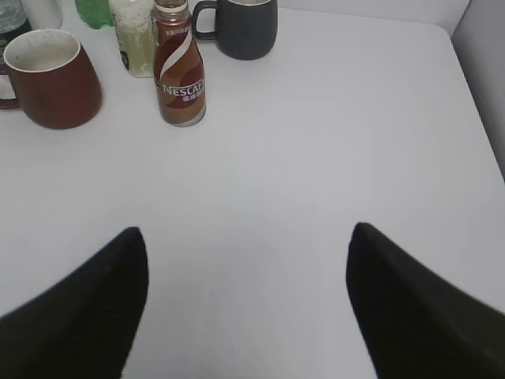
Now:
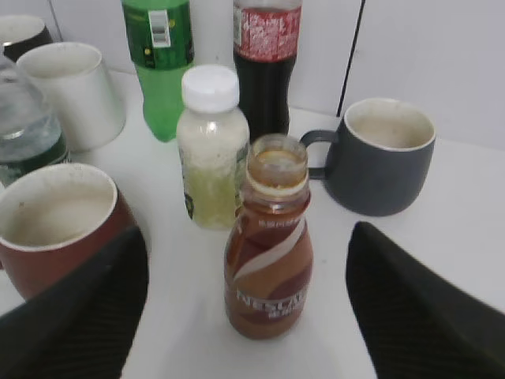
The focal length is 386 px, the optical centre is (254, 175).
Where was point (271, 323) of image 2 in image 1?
[186, 106]
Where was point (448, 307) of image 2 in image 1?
on the gripper
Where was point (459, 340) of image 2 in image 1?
on the gripper
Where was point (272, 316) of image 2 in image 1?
[185, 99]
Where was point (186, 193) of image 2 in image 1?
[122, 51]
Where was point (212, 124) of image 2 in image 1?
out of view
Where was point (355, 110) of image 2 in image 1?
out of view
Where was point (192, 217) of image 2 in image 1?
[129, 69]
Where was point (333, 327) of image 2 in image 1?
[225, 115]
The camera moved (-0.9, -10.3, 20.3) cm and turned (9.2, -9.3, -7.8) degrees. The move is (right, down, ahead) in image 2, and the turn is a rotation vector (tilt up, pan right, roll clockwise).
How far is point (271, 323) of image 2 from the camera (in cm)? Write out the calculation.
In image 1: (186, 106)
Lens distortion: small
With the camera's turn undone = (186, 106) rotated by (-9.2, 9.3, 7.8) degrees = (255, 165)
Parallax in y = 165 - 323 = -158 px
Pixels from centre = 165 - 175 = -10 px
Depth = (focal length × move down - pixels from centre × move ahead) / parallax = (386 × (-10.3) - (-10) × 20.3) / (-158) = (-3975.8 - (-203)) / (-158) = -3772.8 / (-158) = 23.9 cm
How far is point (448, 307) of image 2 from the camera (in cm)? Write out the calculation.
In image 1: it moves with the camera, so can't triangulate
Depth ≈ 7.4 cm
